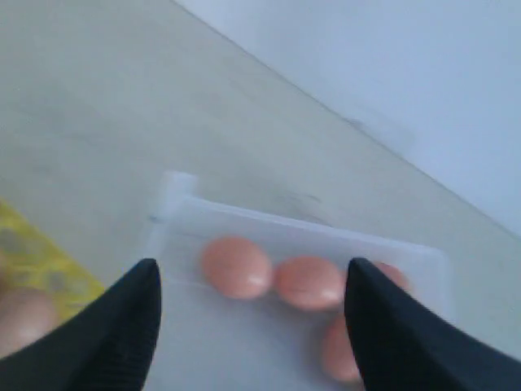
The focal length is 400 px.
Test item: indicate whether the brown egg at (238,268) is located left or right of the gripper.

Left, judging by the image.

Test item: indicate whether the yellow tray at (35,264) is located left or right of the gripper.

Left, judging by the image.

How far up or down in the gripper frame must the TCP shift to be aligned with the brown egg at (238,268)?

It's 101 mm down.

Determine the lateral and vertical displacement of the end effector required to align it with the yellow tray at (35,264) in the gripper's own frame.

Move 157 mm left and 86 mm down.

